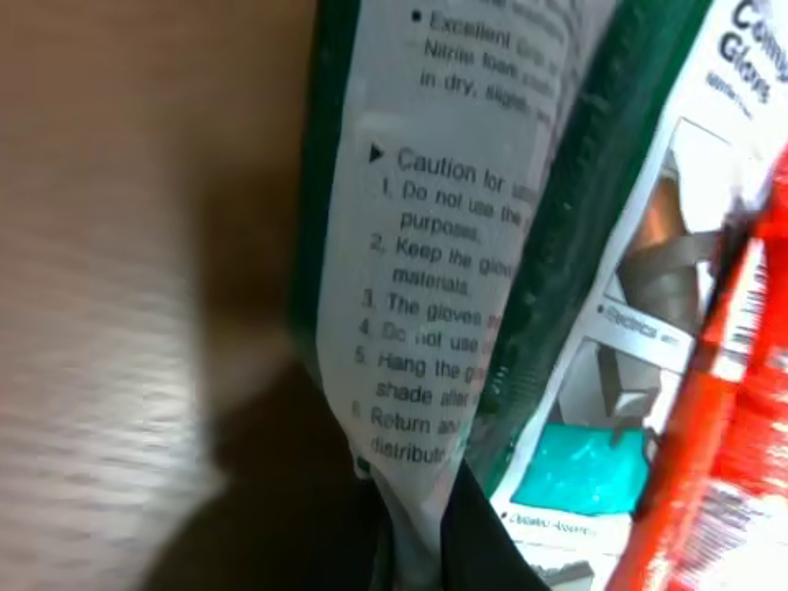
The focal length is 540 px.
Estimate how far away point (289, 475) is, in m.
0.13
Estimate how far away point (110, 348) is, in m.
0.12
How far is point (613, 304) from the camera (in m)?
0.11
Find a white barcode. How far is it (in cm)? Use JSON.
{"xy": [746, 304], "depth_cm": 11.9}
